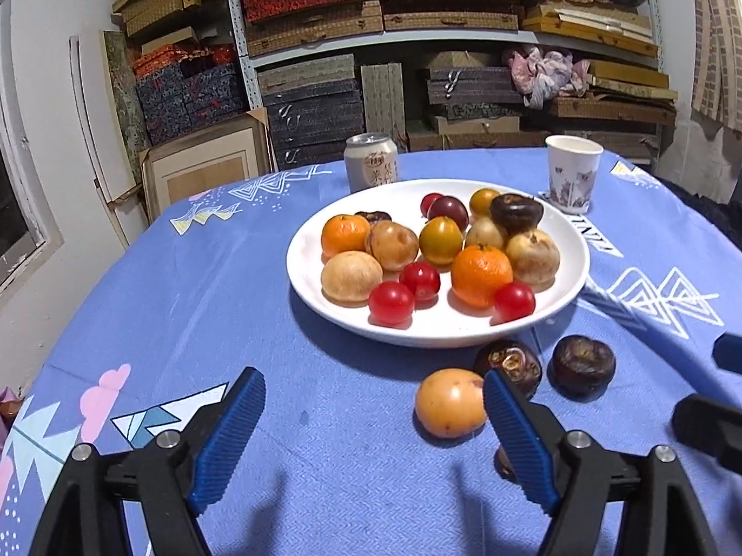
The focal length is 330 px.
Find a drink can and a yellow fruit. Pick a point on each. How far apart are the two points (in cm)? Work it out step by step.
Drink can: pixel (371, 162), depth ≈ 36.3 cm
Yellow fruit: pixel (450, 402), depth ≈ 15.6 cm
Gap across the image ≈ 20.4 cm
Depth gap = 36.3 - 15.6 = 20.7 cm
Straight-line distance = √(gap across the image² + depth gap²) = √(20.4² + 20.7²) = 29.1 cm
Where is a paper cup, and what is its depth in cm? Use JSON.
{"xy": [573, 174], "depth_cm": 31.6}
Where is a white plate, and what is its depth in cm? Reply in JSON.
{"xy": [573, 285], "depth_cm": 20.3}
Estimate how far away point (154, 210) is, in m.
1.259
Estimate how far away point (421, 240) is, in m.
0.271
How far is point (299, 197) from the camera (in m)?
0.472
